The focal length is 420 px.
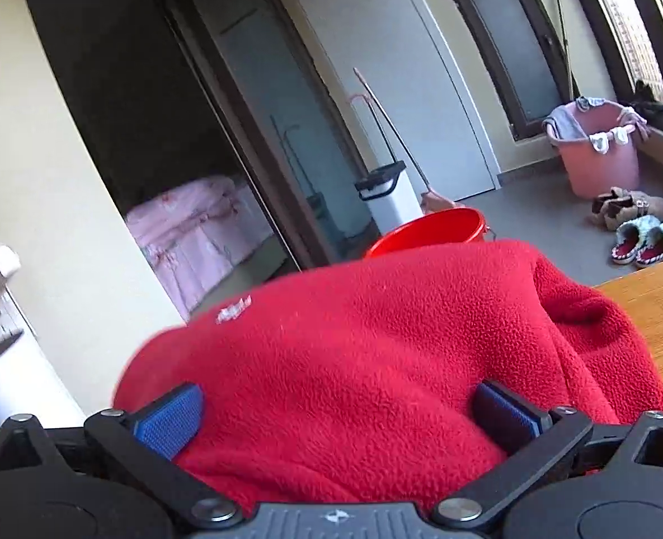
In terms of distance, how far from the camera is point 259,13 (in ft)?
7.000

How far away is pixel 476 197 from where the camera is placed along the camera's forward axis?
2.313 metres

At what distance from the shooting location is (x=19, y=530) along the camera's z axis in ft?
0.145

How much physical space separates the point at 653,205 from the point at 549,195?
29.32 inches

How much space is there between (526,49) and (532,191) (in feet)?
2.589

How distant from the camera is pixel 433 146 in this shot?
223.3cm

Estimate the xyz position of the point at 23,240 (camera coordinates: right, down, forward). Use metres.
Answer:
(-0.553, -0.058, 0.600)

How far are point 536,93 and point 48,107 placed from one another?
7.251 feet

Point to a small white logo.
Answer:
(233, 312)

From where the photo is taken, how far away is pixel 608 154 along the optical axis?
4.382ft

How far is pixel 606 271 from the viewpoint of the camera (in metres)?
1.126

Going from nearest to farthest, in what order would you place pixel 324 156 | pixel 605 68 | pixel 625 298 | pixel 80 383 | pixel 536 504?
pixel 536 504 → pixel 625 298 → pixel 80 383 → pixel 605 68 → pixel 324 156

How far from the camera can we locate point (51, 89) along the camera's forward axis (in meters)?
0.702

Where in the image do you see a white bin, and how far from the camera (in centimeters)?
[389,195], 180.3 centimeters

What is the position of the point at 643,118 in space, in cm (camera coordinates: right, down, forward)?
(131.7, -66.0, 132.5)

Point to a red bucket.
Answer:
(432,230)

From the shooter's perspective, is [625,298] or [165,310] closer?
[625,298]

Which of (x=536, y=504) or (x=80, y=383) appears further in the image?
(x=80, y=383)

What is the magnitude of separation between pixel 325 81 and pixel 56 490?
2.473 metres

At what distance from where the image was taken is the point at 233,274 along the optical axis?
204.2cm

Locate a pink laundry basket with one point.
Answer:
(601, 171)
